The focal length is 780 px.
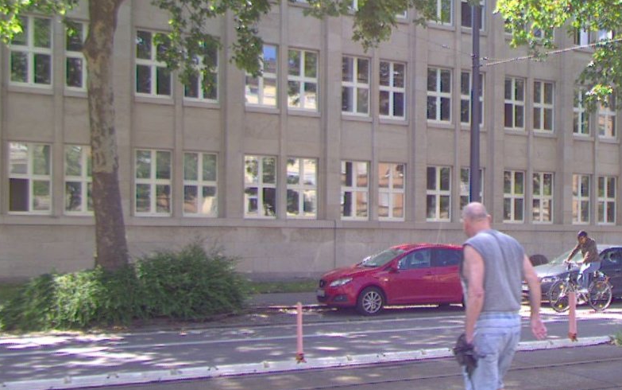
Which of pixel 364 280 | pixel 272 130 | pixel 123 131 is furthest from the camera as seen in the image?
pixel 272 130

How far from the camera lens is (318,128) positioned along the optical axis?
27067 mm

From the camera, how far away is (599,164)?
102 feet

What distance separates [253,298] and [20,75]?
11187mm

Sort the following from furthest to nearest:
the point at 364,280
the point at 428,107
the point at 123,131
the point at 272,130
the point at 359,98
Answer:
1. the point at 428,107
2. the point at 359,98
3. the point at 272,130
4. the point at 123,131
5. the point at 364,280

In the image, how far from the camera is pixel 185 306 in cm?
1515

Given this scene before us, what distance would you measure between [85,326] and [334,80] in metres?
14.8

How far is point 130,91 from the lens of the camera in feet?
82.8

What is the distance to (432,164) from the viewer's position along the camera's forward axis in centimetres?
2869

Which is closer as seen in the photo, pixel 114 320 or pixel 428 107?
pixel 114 320

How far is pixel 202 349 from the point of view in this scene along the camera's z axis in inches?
417

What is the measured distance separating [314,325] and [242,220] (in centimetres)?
1311

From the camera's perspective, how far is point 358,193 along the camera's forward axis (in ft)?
107

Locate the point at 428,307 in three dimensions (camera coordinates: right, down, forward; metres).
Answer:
(2.44, 2.23, 16.00)

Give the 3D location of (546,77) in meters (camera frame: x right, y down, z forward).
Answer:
(9.44, -4.57, 30.50)

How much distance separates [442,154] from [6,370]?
21.4 meters

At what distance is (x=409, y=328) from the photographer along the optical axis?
12057mm

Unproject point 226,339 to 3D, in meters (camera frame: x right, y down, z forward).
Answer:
(-1.15, 1.98, 11.50)

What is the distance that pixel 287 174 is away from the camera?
3155 cm

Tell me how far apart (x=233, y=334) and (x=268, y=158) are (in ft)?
67.2

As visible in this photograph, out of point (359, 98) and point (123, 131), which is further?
point (359, 98)

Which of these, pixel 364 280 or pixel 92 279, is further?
pixel 364 280

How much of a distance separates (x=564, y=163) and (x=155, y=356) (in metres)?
23.6
